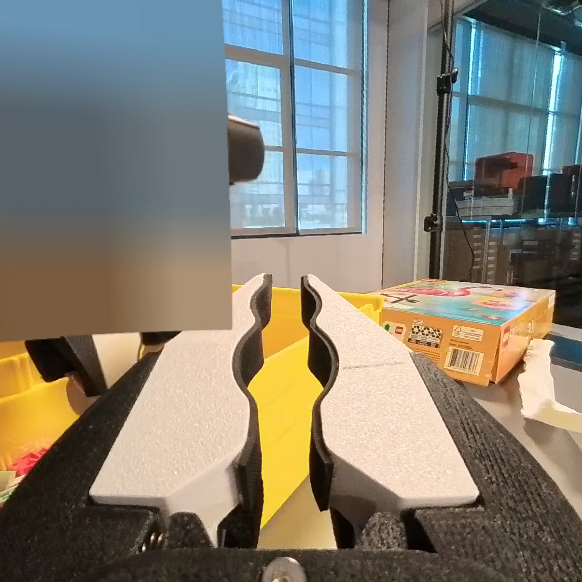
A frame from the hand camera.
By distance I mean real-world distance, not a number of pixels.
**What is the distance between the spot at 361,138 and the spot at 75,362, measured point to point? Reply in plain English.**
~3.870 m

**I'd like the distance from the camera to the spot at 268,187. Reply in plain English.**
It's roughly 3.301 m from the lens.

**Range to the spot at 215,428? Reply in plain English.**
Looks like 0.074 m.

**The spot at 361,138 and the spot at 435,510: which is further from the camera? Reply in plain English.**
Probably the spot at 361,138.

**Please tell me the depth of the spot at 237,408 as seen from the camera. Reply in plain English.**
Roughly 0.079 m.

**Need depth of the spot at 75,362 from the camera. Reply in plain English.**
The spot at 75,362 sits about 0.169 m away.

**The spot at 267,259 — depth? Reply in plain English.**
Roughly 3.257 m.

